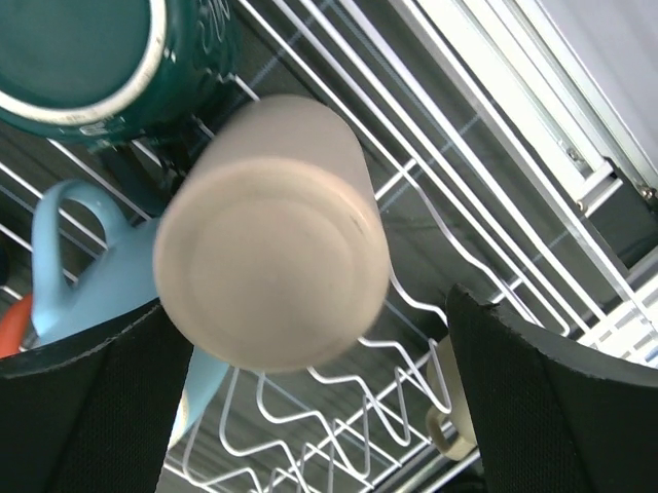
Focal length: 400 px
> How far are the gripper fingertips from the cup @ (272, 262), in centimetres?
5.8 centimetres
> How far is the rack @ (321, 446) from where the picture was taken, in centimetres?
32.0 centimetres
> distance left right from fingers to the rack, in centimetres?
0.5 centimetres left
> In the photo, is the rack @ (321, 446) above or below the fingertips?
below
